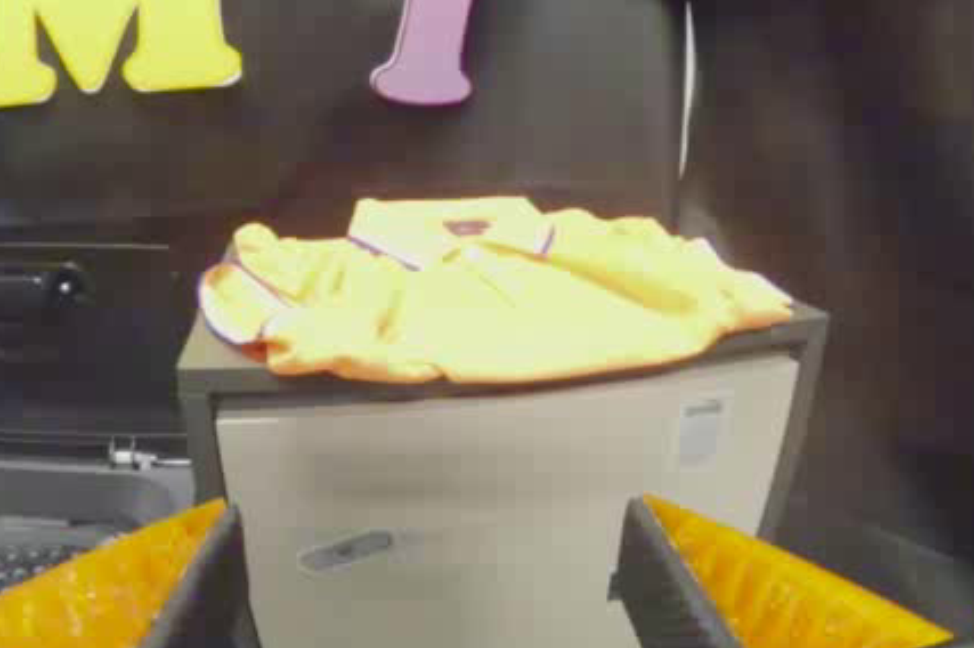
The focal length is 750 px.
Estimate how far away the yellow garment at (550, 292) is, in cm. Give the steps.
Real size: about 36.4 cm
Edges: (199, 292), (781, 292)
Apparent size = 781 - 199 = 582 px
Distance from the camera = focal length * real size / apparent size = 750 * 36.4 / 582 = 46.9 cm
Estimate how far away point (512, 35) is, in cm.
102.3
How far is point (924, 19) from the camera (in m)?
0.593
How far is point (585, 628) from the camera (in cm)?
44.0
